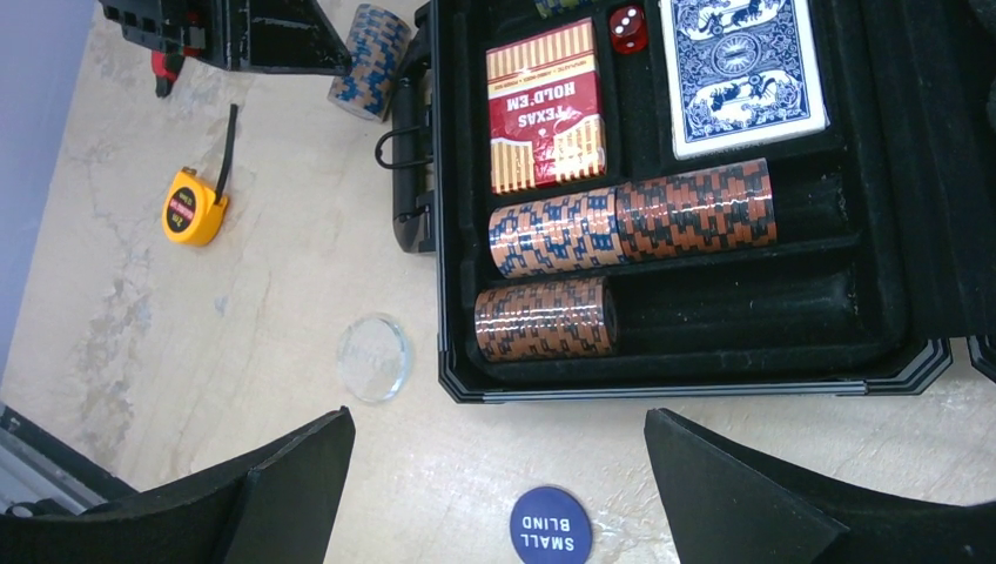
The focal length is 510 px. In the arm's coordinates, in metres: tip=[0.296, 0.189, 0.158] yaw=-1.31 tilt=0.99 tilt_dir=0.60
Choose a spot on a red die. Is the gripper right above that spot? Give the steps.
Red die: pixel (631, 44)
Spot straight below the gripper: (594, 400)
Gap right in the image ≈ 0.020 m
Gap up in the image ≈ 0.191 m
Image right, in the arm's axes = (cos(yaw), sin(yaw)) = (cos(-1.31), sin(-1.31)) = (0.258, -0.966)
Image up, in the arm's axes = (-sin(yaw), cos(yaw)) = (0.966, 0.258)
Move = gap right * image right + gap up * image up = 0.020 * (0.258, -0.966) + 0.191 * (0.966, 0.258) = (0.190, 0.030) m
Goal = tip + move = (0.296, 0.189) + (0.190, 0.030) = (0.486, 0.219) m
Length of the move = sqrt(0.190^2 + 0.030^2) = 0.192 m
Lined up (within 0.02 m)? 0.192 >= 0.02, so no
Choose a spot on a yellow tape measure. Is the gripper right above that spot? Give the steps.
Yellow tape measure: pixel (195, 206)
Spot straight below the gripper: (594, 400)
Gap right in the image ≈ -0.346 m
Gap up in the image ≈ 0.153 m
Image right, in the arm's axes = (cos(yaw), sin(yaw)) = (cos(-1.31), sin(-1.31)) = (0.258, -0.966)
Image up, in the arm's axes = (-sin(yaw), cos(yaw)) = (0.966, 0.258)
Move = gap right * image right + gap up * image up = -0.346 * (0.258, -0.966) + 0.153 * (0.966, 0.258) = (0.059, 0.374) m
Goal = tip + move = (0.296, 0.189) + (0.059, 0.374) = (0.355, 0.563) m
Length of the move = sqrt(0.059^2 + 0.374^2) = 0.379 m
Lined up (within 0.02 m)? 0.379 >= 0.02, so no
